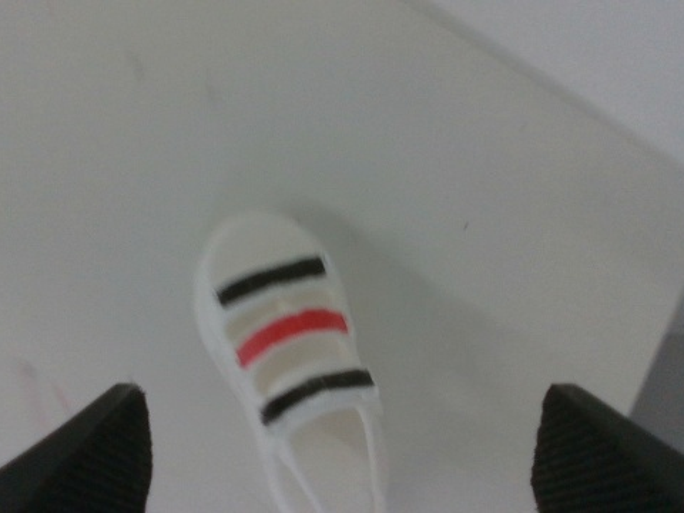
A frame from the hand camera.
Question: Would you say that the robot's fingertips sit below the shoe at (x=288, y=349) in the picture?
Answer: Yes.

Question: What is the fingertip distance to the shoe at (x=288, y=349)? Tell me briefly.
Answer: The shoe at (x=288, y=349) is located 10.3 cm from the end effector's fingertips.

